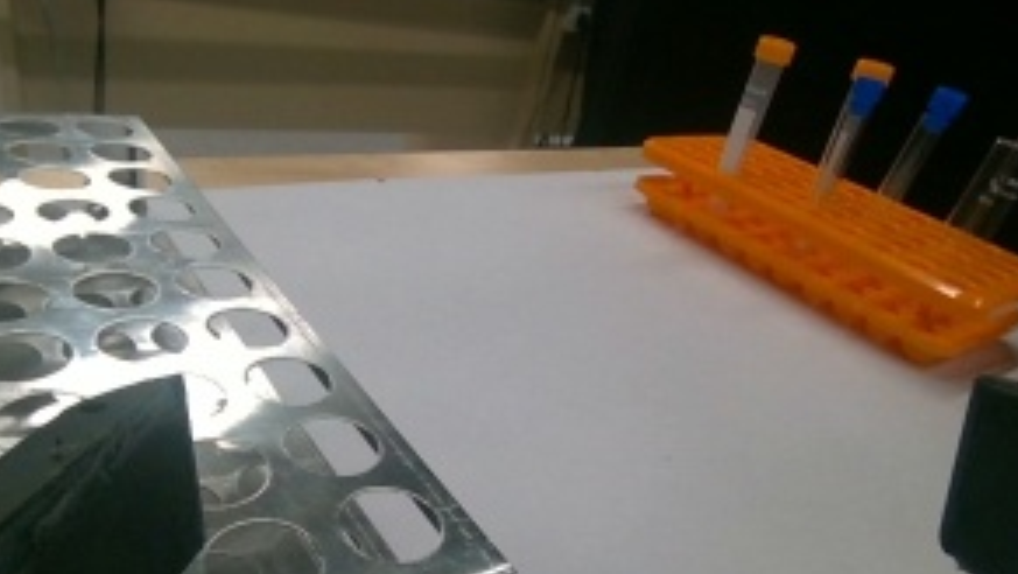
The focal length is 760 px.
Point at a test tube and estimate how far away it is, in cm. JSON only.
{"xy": [774, 47], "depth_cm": 44.2}
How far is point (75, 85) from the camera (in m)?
1.387
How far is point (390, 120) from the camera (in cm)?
179.0
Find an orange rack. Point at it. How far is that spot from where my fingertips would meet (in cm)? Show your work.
Where the fingertips would meet: at (553, 438), depth ≈ 11.4 cm
Orange rack: at (914, 281), depth ≈ 40.1 cm
Forward = object depth − fingertip depth = 40.1 − 11.4 = 28.7 cm
Right of the fingertips ≈ 21.6 cm
Down from the fingertips ≈ -6.4 cm
Total distance = √(forward² + right² + down²) = √(28.7² + 21.6² + (-6.4)²) = 36.5 cm
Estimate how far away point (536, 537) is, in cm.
24.8
